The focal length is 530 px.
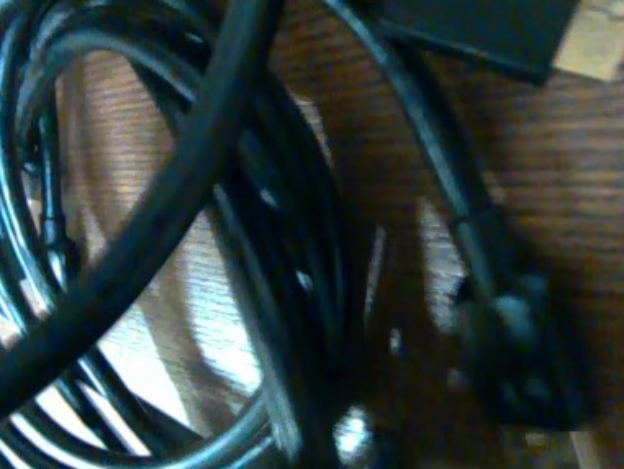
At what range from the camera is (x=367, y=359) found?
9.8 cm

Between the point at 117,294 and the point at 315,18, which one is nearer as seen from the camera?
the point at 117,294

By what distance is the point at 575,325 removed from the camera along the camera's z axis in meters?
0.071

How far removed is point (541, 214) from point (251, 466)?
0.234 ft

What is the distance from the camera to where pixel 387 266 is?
9.2 cm

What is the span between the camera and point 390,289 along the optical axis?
0.301 feet

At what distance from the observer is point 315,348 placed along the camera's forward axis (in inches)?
3.49

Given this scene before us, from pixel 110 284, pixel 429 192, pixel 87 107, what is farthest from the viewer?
pixel 87 107

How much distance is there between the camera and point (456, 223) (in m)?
0.072

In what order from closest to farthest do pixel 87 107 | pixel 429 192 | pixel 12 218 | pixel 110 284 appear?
1. pixel 110 284
2. pixel 429 192
3. pixel 12 218
4. pixel 87 107

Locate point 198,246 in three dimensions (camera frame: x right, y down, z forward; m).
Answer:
(-0.027, 0.003, 0.128)

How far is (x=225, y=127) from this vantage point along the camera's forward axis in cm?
6.3

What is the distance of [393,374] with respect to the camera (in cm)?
9.4

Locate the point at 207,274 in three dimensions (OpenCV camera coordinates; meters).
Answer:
(-0.025, 0.010, 0.128)

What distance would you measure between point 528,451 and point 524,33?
6.0 cm

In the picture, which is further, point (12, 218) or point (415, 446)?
point (12, 218)

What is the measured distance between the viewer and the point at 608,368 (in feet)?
0.226

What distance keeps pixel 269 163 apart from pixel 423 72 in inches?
1.04

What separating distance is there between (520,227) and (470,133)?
15 mm

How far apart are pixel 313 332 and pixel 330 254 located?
1.3 cm

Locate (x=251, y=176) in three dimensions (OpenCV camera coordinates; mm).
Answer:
(-9, -9, 84)

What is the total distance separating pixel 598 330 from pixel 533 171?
2.3 centimetres

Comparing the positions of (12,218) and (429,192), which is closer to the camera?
(429,192)
